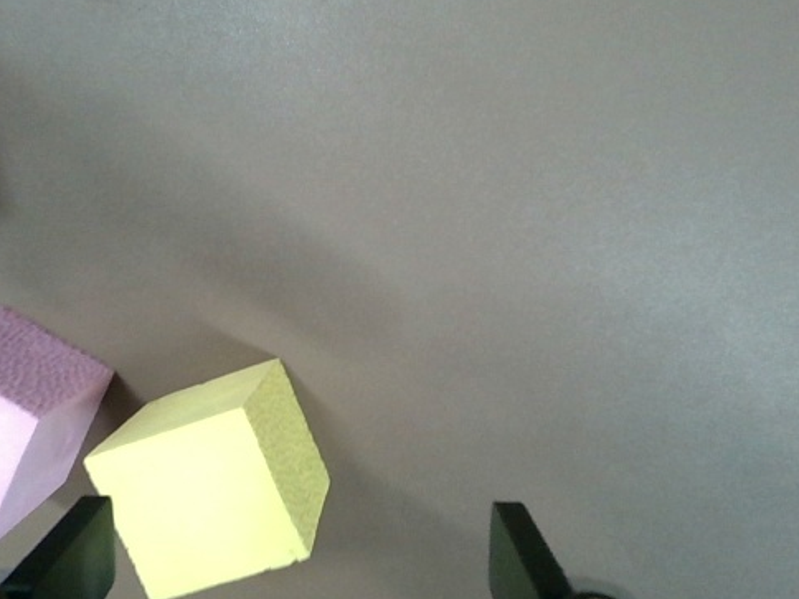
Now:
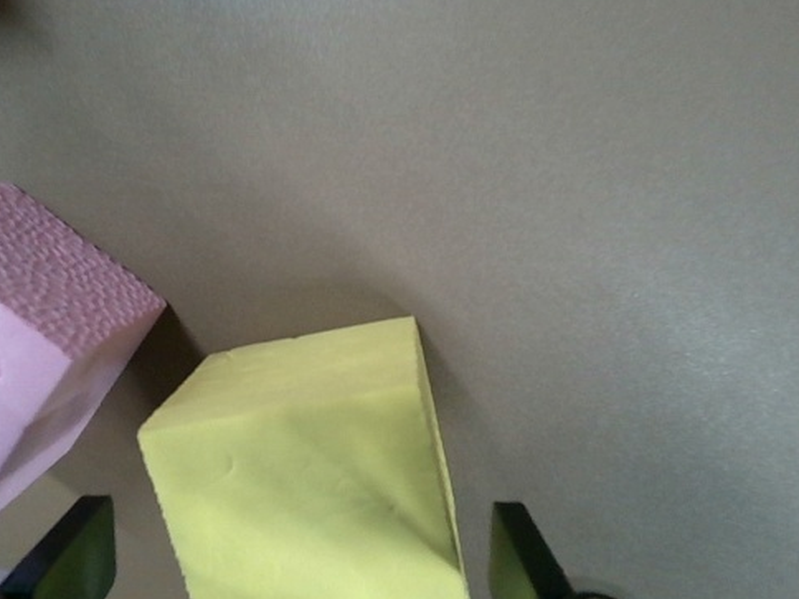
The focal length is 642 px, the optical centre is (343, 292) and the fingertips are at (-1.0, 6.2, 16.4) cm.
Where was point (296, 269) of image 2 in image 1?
[198, 337]
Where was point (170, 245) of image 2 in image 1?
[111, 331]
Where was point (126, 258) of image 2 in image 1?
[84, 344]
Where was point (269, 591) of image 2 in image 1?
[183, 550]
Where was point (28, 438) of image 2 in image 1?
[21, 472]
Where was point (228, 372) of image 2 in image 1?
[152, 412]
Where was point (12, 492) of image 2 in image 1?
[25, 509]
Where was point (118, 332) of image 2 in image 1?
[73, 397]
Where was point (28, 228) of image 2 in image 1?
[11, 336]
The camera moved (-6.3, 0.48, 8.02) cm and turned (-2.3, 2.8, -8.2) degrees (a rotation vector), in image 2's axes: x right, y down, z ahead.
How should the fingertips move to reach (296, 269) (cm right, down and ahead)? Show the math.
Match in image 1: (198, 337)
Lens distortion: small
Without the rotation = (198, 337) rotated by (2.3, -2.8, 8.2) degrees = (162, 288)
Shift in x = 162 - 296 = -134 px
Pixels from centre = 162 - 343 = -181 px
Depth = (focal length · move right - pixels from centre · move ahead) / shift = (642 · (-6.3) - (-181) · 8.02) / (-134) = (-4044.6 - (-1451.62)) / (-134) = -2592.98 / (-134) = 19.4 cm
Right of the camera = (x - centre x) · depth / focal length = (296 - 343) · 19.4 / 642 = -1.4 cm
Down from the camera = (y - centre y) · depth / focal length = (269 - 292) · 19.4 / 642 = -0.7 cm
Offset = (right, down, depth) - fingertips = (-1.4, -0.7, 19.4) - (-1.0, 6.2, 16.4) = (-0.4, -6.9, 3.0) cm
Is that point where the fingertips would close? no
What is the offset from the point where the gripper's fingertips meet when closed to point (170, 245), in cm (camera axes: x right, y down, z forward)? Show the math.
Match in image 1: (111, 331)
Lens distortion: small
Without the rotation = (111, 331) rotated by (2.3, -2.8, 8.2) degrees = (74, 269)
Shift in x = 74 - 170 = -96 px
Pixels from centre = 74 - 343 = -269 px
Depth = (focal length · move right - pixels from centre · move ahead) / shift = (642 · (-6.3) - (-269) · 8.02) / (-96) = (-4044.6 - (-2157.38)) / (-96) = -1887.22 / (-96) = 19.7 cm
Right of the camera = (x - centre x) · depth / focal length = (170 - 343) · 19.7 / 642 = -5.3 cm
Down from the camera = (y - centre y) · depth / focal length = (245 - 292) · 19.7 / 642 = -1.4 cm
Offset = (right, down, depth) - fingertips = (-5.3, -1.4, 19.7) - (-1.0, 6.2, 16.4) = (-4.3, -7.6, 3.3) cm
Is that point where the fingertips would close? no
